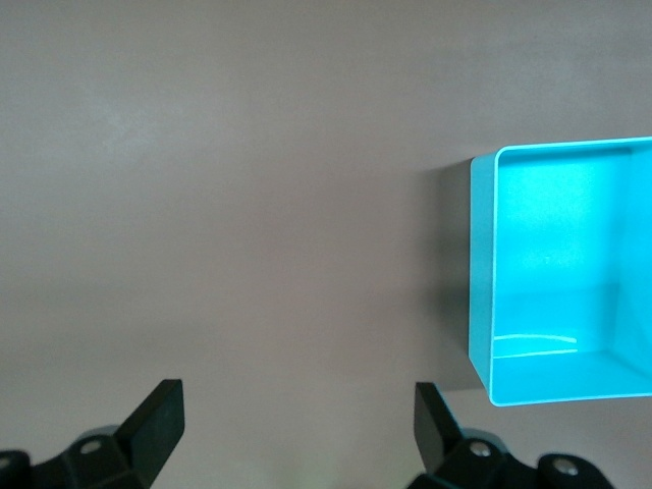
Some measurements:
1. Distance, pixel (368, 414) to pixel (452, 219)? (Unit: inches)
Taking depth into account, pixel (368, 414) and pixel (452, 219) are 12.7in apart.
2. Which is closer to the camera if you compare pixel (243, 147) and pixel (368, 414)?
Measured from the camera, the closer of pixel (243, 147) and pixel (368, 414) is pixel (243, 147).
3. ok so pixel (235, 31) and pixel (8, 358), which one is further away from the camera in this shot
Comparing pixel (235, 31) with pixel (8, 358), the object at greater depth is pixel (8, 358).
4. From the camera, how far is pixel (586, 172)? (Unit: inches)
The estimated depth of pixel (586, 172) from the camera is 21.1in.
